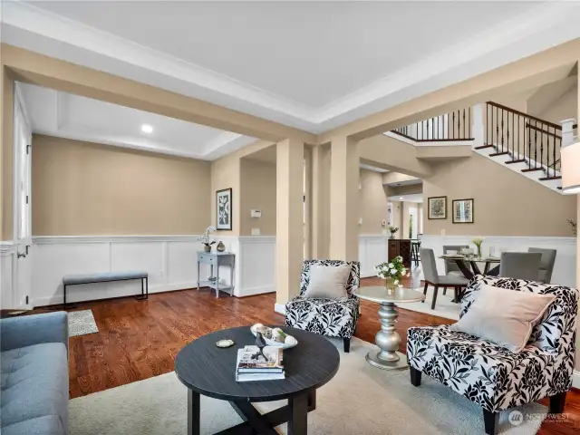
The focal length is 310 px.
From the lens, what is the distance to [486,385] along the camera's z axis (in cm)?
185

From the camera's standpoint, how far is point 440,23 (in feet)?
8.05

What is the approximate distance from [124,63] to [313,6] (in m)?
1.69

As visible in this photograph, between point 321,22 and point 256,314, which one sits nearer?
point 321,22

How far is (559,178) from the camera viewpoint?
17.8 feet

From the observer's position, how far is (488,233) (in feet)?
20.9

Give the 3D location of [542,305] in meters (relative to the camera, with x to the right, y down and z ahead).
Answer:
(1.65, 0.58, 2.05)

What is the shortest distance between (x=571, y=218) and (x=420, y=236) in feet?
8.86

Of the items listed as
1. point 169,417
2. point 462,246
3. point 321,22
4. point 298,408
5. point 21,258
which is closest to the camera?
point 298,408

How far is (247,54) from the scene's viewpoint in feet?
9.41

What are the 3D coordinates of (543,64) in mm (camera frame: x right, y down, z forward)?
(2052, -1237, 2545)

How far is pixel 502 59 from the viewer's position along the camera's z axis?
2672 millimetres

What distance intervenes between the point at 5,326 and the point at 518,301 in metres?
3.31

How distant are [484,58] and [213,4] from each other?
88.5 inches

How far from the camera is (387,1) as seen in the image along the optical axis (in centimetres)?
221

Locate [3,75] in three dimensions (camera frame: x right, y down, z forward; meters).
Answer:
(-2.23, -1.10, 2.44)

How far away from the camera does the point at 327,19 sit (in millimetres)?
2400

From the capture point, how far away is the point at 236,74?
322 centimetres

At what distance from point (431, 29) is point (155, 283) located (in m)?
5.55

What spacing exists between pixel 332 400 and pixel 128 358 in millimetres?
1956

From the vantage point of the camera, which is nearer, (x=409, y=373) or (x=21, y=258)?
(x=409, y=373)

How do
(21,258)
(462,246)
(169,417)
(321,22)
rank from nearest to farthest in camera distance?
(169,417) → (321,22) → (21,258) → (462,246)

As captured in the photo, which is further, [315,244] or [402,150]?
[402,150]
